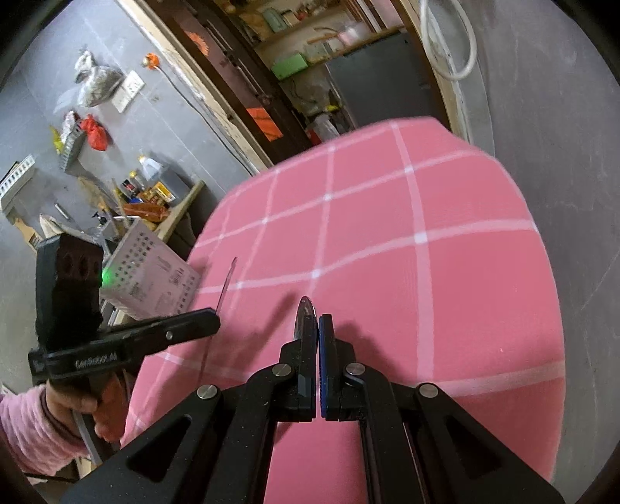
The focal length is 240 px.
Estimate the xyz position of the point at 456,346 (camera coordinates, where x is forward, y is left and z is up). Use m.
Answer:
(0.111, -0.082, -0.048)

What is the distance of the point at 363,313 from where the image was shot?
0.160 meters

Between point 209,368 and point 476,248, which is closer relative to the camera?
point 476,248

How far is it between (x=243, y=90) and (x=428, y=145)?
143.2 centimetres

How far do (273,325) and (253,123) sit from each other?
0.814 m

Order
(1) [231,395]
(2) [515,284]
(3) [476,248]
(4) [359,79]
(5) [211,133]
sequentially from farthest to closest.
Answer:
(4) [359,79] > (5) [211,133] > (3) [476,248] > (2) [515,284] > (1) [231,395]

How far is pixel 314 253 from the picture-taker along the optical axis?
23.7 cm

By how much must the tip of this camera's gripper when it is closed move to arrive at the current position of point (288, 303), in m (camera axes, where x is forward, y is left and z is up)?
(0.083, 0.022, -0.001)

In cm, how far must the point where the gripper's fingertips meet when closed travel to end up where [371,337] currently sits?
4.3

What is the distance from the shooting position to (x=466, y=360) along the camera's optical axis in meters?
0.103

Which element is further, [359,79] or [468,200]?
[359,79]

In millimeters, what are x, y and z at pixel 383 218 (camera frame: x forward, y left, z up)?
(206, -64, 38)

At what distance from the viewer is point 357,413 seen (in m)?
0.063

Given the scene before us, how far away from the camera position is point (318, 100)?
5.279ft

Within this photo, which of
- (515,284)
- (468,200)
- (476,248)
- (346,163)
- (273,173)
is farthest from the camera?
(273,173)

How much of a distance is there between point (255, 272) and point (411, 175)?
0.201 meters

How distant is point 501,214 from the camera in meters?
0.136

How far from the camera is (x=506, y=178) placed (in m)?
0.152

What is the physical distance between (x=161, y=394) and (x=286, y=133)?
4.958 feet

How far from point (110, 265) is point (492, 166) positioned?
1.399ft

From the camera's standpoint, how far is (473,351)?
103 mm

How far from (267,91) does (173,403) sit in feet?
5.256

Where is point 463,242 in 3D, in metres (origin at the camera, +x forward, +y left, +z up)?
(0.142, -0.105, 0.013)

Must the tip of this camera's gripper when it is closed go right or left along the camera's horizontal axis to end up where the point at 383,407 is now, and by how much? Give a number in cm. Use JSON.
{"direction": "right", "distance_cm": 1.9}

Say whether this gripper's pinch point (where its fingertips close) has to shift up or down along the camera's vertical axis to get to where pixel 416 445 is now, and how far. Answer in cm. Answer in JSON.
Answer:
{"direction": "down", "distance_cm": 1.9}

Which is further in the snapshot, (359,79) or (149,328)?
(359,79)

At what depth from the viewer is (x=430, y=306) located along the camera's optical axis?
0.133 meters
